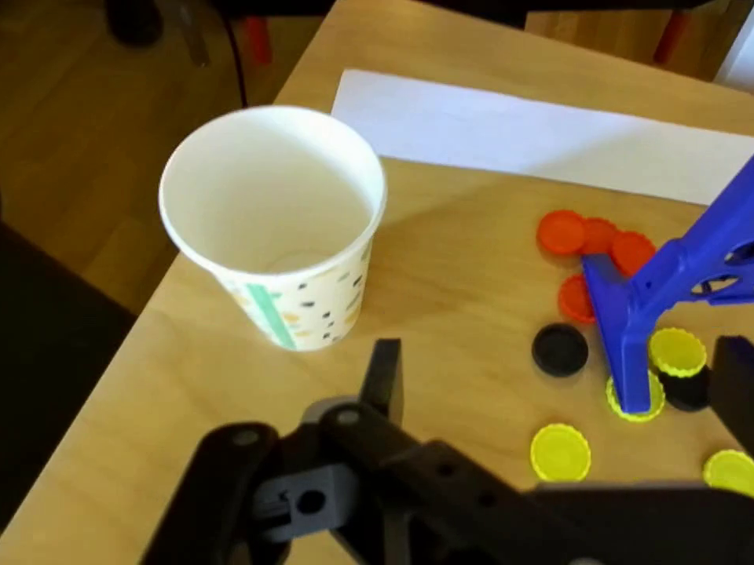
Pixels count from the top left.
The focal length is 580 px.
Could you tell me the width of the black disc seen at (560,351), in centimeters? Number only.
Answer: 3.2
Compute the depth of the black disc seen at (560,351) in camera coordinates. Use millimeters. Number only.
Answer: 321
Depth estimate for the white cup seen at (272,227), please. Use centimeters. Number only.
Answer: 29.5
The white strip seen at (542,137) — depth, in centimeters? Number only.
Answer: 40.3
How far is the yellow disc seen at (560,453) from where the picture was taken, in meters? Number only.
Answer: 0.297
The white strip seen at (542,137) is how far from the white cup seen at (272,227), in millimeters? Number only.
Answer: 203
